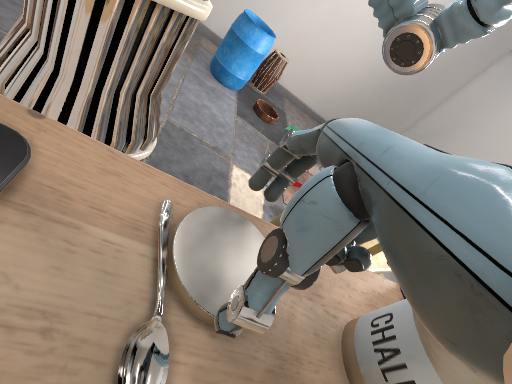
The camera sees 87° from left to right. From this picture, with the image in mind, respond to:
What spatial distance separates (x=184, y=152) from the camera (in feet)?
5.415

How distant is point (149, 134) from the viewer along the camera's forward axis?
1.968ft

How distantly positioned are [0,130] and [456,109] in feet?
14.322

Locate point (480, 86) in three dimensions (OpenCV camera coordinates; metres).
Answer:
(2.757, -1.296, 3.293)

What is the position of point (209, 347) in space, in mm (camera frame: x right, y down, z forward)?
(-30, 100, 172)

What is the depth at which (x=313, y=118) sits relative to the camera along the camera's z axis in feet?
12.376

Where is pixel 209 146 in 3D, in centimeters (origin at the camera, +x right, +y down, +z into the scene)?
(-32.1, -31.4, 185.0)

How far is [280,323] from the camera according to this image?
8.56 inches

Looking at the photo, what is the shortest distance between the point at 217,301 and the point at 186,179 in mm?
1400

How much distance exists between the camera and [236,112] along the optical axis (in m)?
2.414

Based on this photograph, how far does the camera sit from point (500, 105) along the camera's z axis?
3.005 meters

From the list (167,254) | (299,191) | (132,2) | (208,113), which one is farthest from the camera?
(208,113)

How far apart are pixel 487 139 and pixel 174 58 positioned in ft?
12.057

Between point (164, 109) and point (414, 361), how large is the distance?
1868mm

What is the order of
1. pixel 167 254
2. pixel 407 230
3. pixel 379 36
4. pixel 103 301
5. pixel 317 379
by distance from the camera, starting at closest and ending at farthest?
pixel 407 230 < pixel 103 301 < pixel 167 254 < pixel 317 379 < pixel 379 36

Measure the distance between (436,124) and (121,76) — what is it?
4118 millimetres

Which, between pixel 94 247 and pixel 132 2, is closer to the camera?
pixel 94 247

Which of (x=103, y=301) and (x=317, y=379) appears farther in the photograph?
(x=317, y=379)

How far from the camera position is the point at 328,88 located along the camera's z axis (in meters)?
3.484

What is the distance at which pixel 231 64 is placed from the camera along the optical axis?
2.410 metres

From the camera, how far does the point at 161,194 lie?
0.721ft

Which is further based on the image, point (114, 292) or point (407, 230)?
point (114, 292)

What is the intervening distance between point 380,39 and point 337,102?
834 millimetres
